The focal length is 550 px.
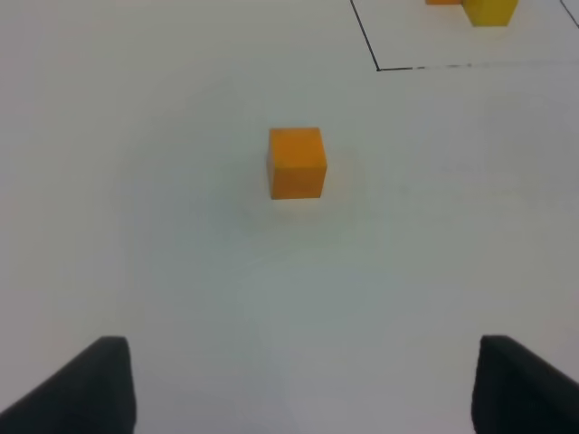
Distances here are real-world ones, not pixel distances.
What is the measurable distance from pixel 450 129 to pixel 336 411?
0.874 feet

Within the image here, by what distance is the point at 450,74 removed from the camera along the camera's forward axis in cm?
52.0

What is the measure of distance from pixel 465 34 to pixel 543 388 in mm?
526

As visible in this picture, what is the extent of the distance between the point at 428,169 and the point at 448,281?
10.4 centimetres

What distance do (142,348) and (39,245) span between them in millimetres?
107

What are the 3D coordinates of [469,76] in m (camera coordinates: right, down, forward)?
(0.165, -0.136, 0.521)

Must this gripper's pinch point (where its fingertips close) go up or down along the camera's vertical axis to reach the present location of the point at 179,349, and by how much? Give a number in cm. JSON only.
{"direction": "down", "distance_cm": 5.1}

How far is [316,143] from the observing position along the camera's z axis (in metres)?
0.40

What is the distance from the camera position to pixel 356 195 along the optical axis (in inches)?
16.82

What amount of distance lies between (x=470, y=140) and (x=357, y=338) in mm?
215

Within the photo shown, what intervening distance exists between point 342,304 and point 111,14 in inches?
14.10

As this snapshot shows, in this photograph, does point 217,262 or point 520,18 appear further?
point 520,18

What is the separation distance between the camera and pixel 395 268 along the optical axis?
0.39 metres

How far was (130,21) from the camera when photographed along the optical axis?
52.1 centimetres

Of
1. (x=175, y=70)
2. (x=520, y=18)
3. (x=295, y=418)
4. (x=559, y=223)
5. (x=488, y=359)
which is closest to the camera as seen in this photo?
(x=488, y=359)

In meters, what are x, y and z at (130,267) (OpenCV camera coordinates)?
(-0.111, 0.032, 0.374)

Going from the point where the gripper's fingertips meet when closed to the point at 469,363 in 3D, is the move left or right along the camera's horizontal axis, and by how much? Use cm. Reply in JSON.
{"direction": "right", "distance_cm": 11.0}

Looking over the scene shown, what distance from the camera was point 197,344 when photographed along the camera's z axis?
1.138 ft

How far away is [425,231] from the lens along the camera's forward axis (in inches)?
16.27

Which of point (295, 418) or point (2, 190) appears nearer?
point (295, 418)

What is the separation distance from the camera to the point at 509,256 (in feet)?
1.34

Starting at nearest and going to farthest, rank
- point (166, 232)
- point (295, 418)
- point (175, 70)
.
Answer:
point (295, 418)
point (166, 232)
point (175, 70)

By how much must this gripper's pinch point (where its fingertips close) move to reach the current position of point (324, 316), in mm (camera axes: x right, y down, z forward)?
(16, 34, 243)

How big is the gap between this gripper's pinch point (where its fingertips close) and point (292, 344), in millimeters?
235

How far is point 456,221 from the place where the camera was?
422mm

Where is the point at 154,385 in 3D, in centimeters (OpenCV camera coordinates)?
(-8.4, 9.9, 33.0)

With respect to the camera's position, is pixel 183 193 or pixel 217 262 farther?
pixel 183 193
